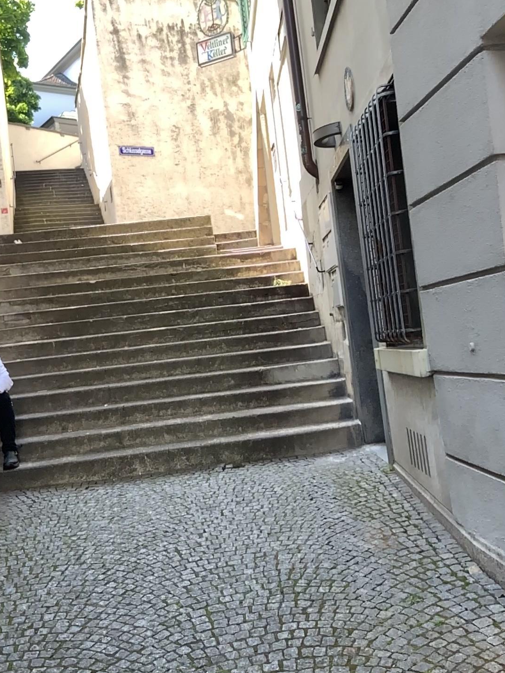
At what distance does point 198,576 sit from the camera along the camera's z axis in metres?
3.53

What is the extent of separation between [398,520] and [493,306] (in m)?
1.53

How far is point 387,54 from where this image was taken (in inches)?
148

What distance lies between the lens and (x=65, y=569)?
379 cm

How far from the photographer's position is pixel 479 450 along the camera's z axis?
314 cm

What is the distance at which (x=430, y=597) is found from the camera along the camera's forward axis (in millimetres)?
3003

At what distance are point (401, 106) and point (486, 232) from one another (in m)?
0.96

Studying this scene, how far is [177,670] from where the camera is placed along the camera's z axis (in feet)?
8.73

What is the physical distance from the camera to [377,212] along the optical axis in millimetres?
4193

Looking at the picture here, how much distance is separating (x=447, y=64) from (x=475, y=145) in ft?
1.22

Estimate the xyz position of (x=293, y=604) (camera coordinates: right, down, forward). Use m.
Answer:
(0.17, 1.11, 3.11)

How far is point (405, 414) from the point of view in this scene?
433 cm

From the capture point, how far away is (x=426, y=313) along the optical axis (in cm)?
354

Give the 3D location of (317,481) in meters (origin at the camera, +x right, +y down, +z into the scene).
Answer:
(0.43, 0.96, 4.95)

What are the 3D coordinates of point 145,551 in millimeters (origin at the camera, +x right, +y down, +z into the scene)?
(-559, 1132, 3933)
